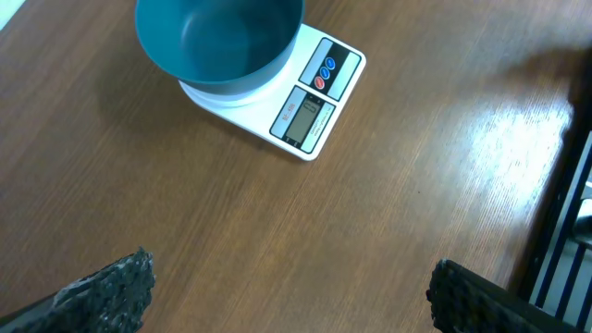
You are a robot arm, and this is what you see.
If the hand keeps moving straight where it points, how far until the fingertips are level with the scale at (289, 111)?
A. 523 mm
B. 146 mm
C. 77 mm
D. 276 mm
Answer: D. 276 mm
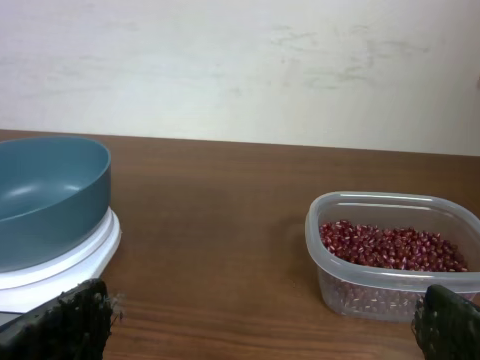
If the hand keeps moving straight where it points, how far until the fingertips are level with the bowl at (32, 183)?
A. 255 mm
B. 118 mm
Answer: A. 255 mm
